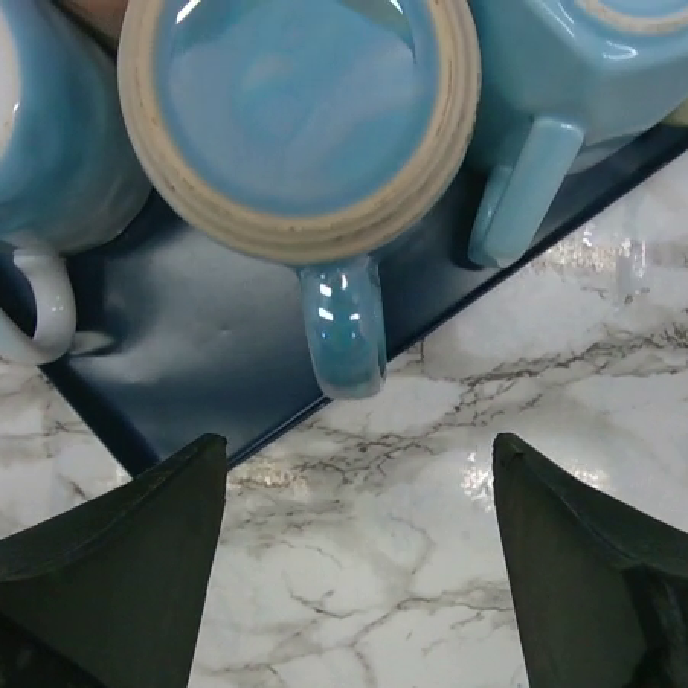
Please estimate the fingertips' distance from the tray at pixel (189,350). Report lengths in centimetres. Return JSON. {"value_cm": 13.5}
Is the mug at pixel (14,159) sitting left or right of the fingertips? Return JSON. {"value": "left"}
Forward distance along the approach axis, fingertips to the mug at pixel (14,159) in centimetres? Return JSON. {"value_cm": 6.7}
